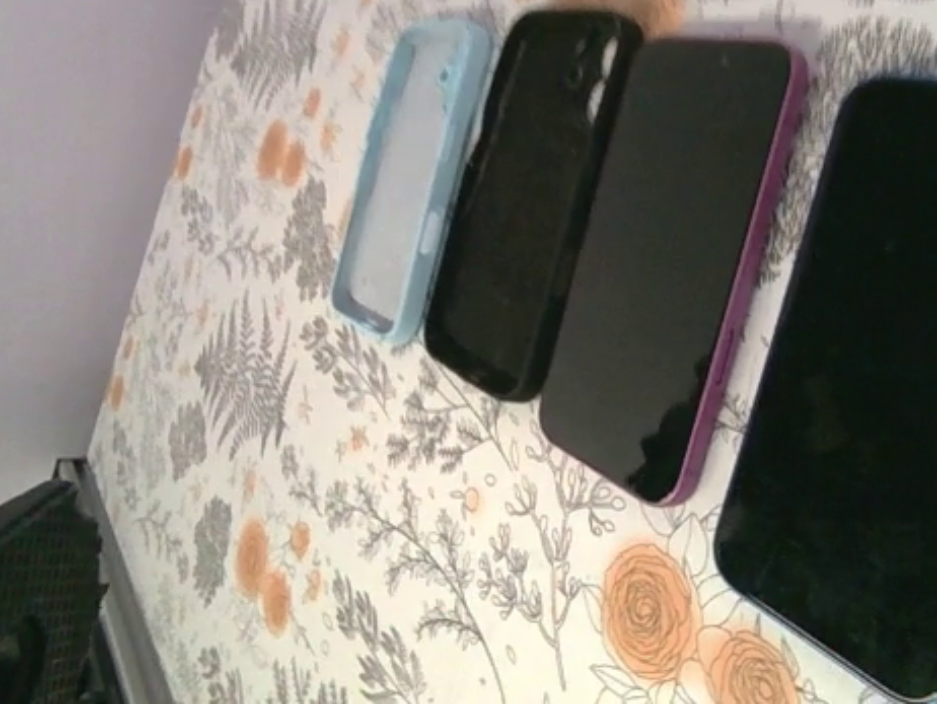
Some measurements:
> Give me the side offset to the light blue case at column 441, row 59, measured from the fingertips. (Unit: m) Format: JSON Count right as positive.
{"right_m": -0.049}
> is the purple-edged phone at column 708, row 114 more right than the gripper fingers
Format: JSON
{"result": true}
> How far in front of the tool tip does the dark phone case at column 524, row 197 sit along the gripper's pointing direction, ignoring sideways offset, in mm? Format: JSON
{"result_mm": 248}
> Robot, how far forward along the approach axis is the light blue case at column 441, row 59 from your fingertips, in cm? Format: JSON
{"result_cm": 34.4}
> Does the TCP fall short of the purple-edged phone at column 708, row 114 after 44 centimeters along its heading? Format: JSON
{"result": false}
